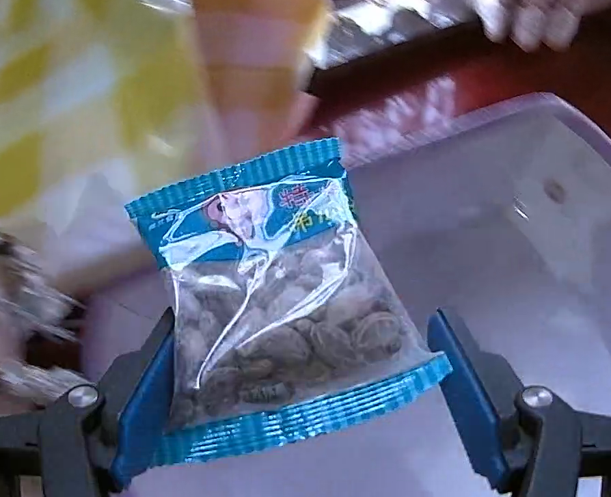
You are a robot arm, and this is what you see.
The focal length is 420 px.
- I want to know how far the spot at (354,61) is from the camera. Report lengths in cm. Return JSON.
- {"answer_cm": 99.2}
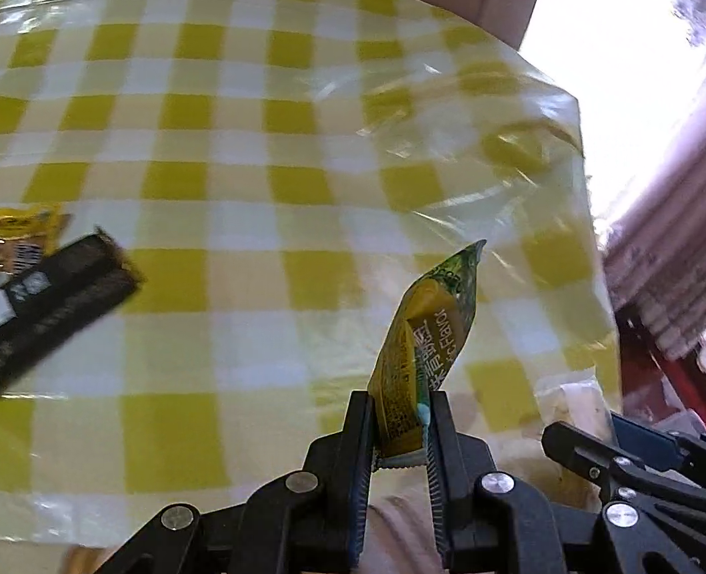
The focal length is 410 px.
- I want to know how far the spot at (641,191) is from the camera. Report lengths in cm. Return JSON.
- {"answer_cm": 89.6}
